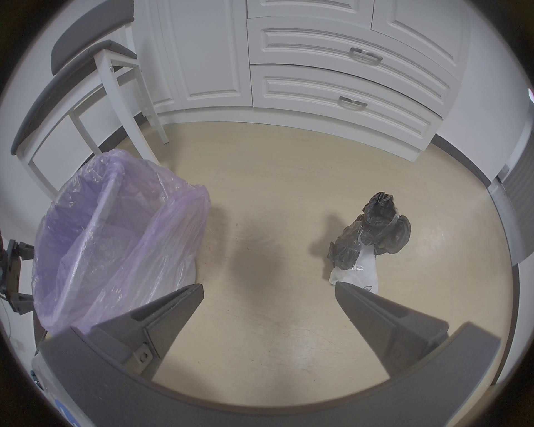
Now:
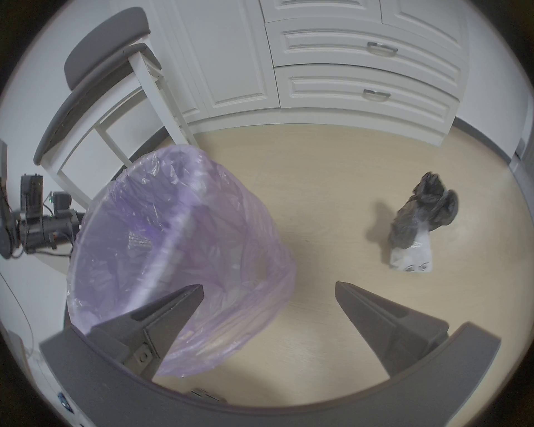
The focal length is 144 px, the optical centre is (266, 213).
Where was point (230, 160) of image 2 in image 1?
[193, 157]
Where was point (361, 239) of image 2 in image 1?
[304, 252]
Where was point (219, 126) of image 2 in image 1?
[192, 119]
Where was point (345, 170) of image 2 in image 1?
[303, 178]
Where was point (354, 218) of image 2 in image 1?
[300, 230]
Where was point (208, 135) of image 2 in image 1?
[179, 126]
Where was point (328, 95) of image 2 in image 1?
[302, 99]
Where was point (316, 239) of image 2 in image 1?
[257, 248]
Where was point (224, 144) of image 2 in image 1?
[191, 138]
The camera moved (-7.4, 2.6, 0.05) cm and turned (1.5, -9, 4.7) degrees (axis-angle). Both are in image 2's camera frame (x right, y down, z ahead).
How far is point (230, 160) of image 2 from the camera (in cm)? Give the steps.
Same point in image 1: (193, 157)
Lens distortion: too large to triangulate
Depth by eye ≈ 53.5 cm
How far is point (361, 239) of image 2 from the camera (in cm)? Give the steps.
Same point in image 1: (304, 252)
Lens distortion: too large to triangulate
Depth by eye ≈ 27.8 cm
